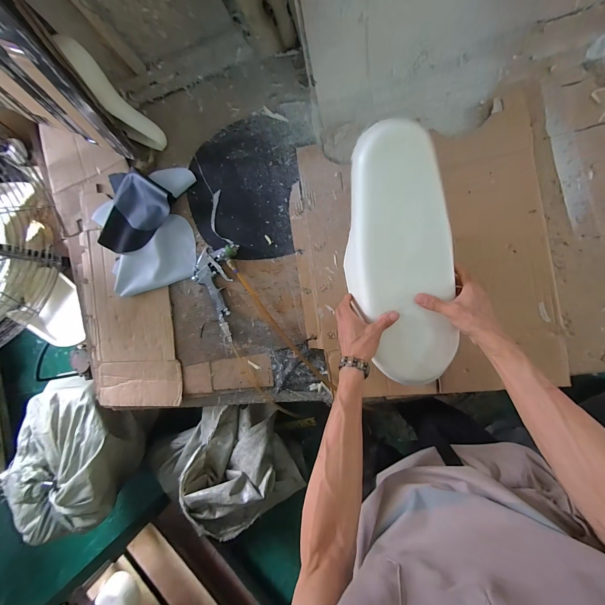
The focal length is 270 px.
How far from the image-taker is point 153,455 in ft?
4.763

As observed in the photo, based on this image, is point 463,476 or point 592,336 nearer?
point 463,476

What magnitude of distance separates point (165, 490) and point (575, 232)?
1.741m

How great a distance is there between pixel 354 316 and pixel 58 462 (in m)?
1.467

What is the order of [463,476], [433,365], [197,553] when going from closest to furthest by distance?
[463,476] < [433,365] < [197,553]

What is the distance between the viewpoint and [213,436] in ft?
3.928

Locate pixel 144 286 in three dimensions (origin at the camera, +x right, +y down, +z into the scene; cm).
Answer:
(-40.4, -4.1, 69.0)

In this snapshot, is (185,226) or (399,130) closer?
(399,130)

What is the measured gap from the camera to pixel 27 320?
2.713ft

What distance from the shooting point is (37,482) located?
1.113 metres

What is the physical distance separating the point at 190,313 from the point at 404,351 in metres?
0.516

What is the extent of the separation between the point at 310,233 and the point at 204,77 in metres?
0.491

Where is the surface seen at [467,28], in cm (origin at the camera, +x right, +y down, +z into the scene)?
(34.6, -57.6, 57.0)

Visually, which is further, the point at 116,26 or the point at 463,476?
the point at 116,26

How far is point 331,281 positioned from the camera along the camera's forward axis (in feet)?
2.097

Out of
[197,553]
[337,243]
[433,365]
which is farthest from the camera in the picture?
[197,553]

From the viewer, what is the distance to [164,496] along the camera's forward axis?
1.312 metres

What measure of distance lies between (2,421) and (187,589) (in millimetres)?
1567

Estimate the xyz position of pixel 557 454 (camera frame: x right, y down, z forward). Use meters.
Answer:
(0.317, 0.189, 0.337)

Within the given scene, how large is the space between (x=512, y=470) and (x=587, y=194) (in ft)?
1.800

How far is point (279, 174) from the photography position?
66.5cm

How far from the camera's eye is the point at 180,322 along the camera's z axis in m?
0.700

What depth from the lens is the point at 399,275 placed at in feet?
1.589
